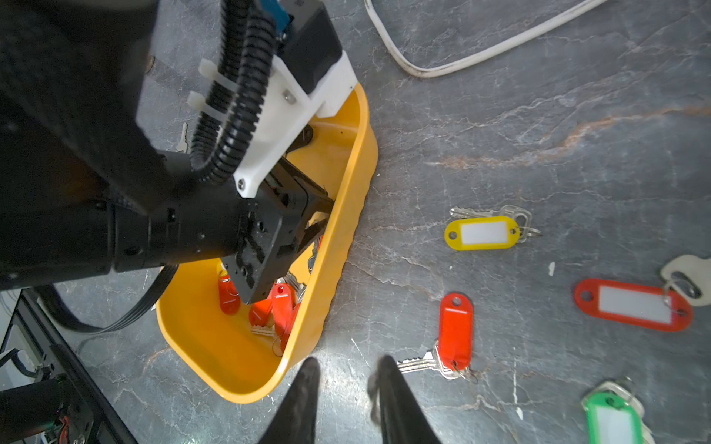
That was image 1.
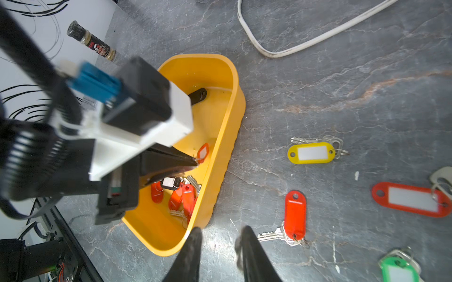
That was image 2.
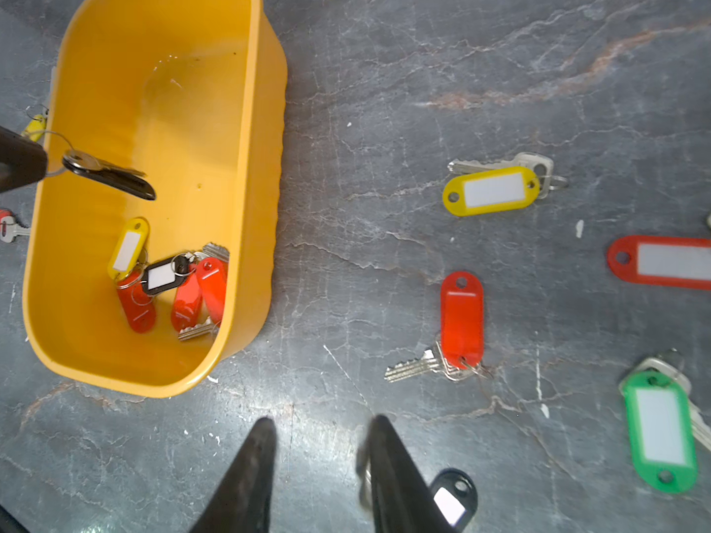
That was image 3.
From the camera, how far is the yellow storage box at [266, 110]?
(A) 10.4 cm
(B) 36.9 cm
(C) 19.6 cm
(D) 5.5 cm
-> C
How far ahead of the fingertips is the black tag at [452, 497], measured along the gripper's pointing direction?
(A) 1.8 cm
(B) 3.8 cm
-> B
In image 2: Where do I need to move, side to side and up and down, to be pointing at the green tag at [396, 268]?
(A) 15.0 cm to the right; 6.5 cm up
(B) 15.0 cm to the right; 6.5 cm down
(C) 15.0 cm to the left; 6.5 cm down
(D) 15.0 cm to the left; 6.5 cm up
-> B
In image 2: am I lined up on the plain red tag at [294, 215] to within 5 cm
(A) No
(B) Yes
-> A
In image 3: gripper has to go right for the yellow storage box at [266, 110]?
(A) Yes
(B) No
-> B
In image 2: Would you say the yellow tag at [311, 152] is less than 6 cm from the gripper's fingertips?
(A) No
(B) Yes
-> A
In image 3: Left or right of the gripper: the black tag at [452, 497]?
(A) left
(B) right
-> B
